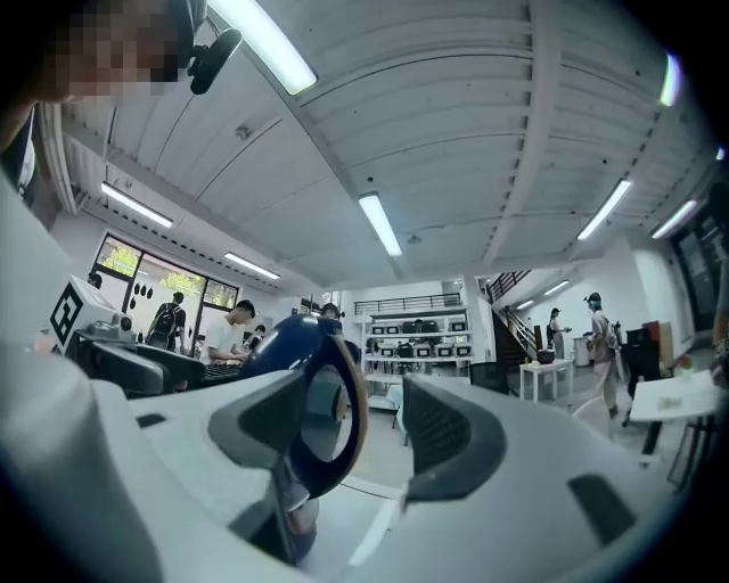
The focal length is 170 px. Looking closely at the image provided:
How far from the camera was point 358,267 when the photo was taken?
11.904 ft

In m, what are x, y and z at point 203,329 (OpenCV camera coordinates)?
(-3.752, 0.945, 3.417)

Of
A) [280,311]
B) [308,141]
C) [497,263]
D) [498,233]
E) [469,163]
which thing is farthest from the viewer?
[280,311]

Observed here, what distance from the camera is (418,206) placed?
1.975 m

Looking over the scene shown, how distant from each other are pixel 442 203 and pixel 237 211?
2.755 m

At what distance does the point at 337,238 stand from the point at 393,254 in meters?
0.943

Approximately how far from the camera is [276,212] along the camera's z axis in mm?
2124

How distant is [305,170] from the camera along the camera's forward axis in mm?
1539

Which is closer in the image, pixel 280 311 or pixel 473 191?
pixel 473 191

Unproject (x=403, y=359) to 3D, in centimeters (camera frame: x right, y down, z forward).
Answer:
(88.2, 120.6, 288.4)

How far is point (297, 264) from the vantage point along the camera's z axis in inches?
141.79

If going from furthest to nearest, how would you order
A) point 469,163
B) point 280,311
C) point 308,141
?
point 280,311
point 469,163
point 308,141

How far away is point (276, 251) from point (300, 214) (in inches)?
47.22

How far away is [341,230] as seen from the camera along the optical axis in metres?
2.514

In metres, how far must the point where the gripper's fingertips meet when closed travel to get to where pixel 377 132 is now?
1.796

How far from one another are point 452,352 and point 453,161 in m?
2.718

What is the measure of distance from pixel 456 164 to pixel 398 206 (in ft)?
2.737

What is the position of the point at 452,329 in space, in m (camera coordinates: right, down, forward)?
(1.716, 0.662, 2.721)

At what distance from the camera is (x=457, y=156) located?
50.07 inches

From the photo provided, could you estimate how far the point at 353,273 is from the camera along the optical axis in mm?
3980

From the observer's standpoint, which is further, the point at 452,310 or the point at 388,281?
the point at 388,281

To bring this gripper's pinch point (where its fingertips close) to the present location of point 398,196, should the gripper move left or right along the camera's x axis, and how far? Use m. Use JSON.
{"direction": "right", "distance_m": 0.526}

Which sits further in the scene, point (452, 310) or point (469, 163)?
point (452, 310)

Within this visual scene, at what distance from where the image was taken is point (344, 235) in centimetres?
262.2

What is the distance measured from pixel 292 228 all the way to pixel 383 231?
1414mm

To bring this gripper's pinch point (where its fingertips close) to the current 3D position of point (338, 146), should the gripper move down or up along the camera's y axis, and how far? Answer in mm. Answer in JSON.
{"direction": "up", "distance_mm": 1397}

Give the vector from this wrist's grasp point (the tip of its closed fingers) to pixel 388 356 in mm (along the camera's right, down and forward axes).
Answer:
(650, 1159, 2932)
